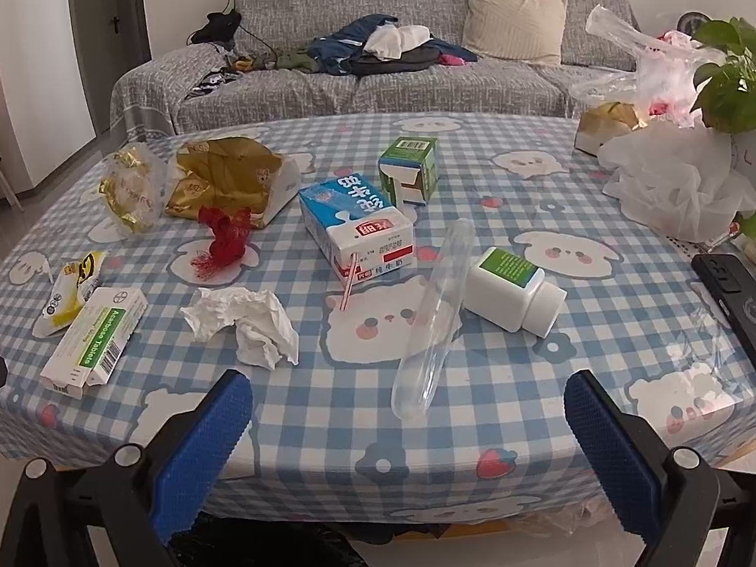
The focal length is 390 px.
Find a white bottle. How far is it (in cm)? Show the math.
Position in the image: (508, 291)
Edges: (468, 271), (557, 315)
Apparent size = sqrt((557 - 468)**2 + (315 - 271)**2) = 99 px
Actual size ~ 6.9 cm
Distance from the camera = focal length * actual size / apparent size = 390 * 6.9 / 99 = 27.2 cm
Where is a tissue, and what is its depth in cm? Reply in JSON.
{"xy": [264, 334], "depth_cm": 24.9}
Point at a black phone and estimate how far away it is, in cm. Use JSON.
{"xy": [740, 288], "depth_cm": 28.6}
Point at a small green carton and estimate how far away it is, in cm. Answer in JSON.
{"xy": [407, 167], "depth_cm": 38.2}
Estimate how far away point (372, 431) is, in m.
0.217
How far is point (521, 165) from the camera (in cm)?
49.0
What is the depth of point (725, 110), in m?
0.335
